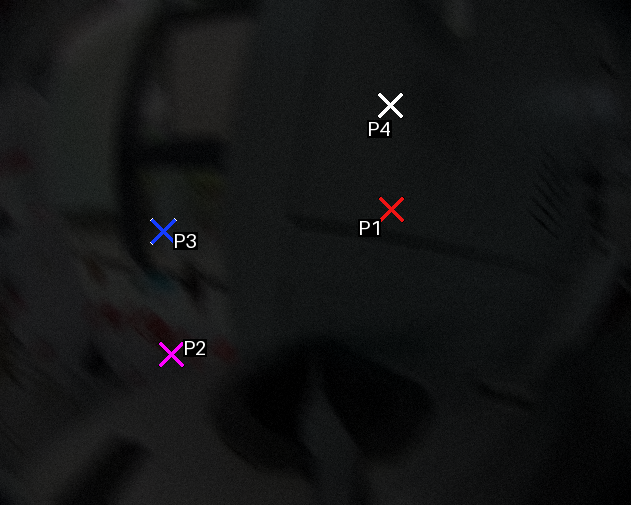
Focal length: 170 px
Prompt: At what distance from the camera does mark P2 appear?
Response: Looks like 41.5 cm.

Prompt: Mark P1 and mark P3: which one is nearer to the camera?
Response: Mark P1 is nearer.

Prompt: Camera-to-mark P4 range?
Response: 5.2 cm or so.

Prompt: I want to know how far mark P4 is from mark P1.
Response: I'd say 4.3 cm.

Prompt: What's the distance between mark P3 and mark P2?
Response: Estimated: 81.0 cm.

